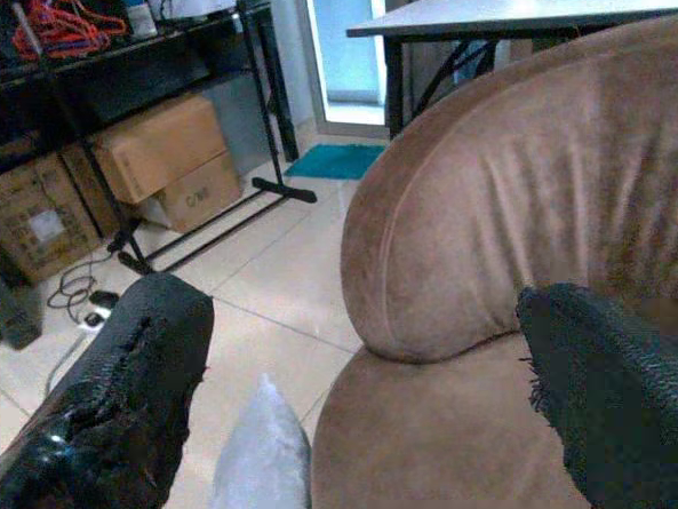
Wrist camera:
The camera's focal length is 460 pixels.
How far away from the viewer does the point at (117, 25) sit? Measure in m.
Roughly 1.32 m
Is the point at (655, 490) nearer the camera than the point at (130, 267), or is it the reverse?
The point at (655, 490)
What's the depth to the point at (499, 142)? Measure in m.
Roughly 0.56 m
